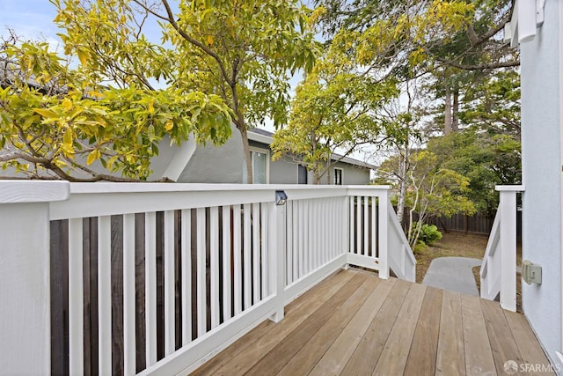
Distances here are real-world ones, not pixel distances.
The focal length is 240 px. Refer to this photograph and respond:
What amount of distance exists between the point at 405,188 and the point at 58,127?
23.6 feet

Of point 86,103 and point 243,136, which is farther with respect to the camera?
point 243,136

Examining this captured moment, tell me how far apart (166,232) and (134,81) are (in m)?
1.85

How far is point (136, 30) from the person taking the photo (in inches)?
91.5

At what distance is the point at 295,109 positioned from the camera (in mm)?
3566

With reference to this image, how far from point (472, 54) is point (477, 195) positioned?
4656 millimetres

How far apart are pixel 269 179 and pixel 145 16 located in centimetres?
395

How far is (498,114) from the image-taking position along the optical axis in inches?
277

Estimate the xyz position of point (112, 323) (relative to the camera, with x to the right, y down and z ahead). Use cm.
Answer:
(-85, 68, 122)

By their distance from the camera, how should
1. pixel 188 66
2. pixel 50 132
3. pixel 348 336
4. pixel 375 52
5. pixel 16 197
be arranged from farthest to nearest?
1. pixel 375 52
2. pixel 188 66
3. pixel 348 336
4. pixel 50 132
5. pixel 16 197

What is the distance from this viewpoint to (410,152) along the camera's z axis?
6543mm

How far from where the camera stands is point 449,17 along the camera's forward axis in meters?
3.21

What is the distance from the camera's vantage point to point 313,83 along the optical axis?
3748 millimetres

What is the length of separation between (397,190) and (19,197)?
7723mm

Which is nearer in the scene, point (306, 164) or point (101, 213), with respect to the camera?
point (101, 213)

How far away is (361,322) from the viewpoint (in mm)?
1958

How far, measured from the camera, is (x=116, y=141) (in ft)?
5.12

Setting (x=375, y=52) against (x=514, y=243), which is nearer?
(x=514, y=243)

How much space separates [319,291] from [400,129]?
2.95m

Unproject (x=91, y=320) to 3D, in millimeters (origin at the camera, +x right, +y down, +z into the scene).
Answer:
(-939, 650, 1200)

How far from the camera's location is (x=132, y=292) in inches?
46.6

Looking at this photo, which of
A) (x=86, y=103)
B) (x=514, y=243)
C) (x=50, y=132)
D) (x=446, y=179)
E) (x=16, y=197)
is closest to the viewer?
(x=16, y=197)

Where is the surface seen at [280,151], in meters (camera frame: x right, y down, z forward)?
(-0.03, -0.71, 4.69)
